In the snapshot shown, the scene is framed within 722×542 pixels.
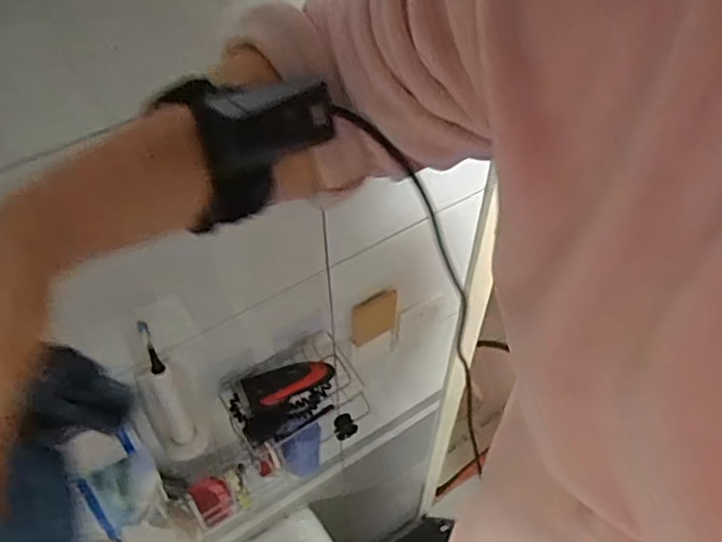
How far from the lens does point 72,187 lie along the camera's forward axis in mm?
294

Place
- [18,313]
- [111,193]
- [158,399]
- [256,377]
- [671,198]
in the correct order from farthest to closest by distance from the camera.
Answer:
[256,377], [158,399], [111,193], [18,313], [671,198]

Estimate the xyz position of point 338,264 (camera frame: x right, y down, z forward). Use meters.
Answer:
(-0.028, -0.007, 0.807)

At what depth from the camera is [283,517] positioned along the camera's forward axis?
4.286 feet

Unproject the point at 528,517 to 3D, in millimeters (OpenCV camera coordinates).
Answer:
(173, 254, 620)

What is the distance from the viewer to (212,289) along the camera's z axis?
716mm

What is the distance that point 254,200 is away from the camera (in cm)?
33.2

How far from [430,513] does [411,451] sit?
617 mm

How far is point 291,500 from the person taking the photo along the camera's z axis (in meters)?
1.298

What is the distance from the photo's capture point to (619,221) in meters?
0.228

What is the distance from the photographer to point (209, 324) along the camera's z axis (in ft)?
2.438

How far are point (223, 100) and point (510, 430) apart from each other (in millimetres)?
473

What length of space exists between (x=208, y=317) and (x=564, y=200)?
566 mm

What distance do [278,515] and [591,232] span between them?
3.989 ft

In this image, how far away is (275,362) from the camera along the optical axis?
0.857 metres

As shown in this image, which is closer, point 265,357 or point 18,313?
point 18,313

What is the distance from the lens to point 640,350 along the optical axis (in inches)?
10.08

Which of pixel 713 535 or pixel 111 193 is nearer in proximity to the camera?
pixel 713 535

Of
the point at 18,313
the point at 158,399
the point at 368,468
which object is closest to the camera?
the point at 18,313

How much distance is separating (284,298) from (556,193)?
58.2 centimetres

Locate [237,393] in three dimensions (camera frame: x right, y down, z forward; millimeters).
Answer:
(-169, 167, 844)

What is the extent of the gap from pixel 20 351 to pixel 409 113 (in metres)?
0.200

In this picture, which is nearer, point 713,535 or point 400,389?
point 713,535
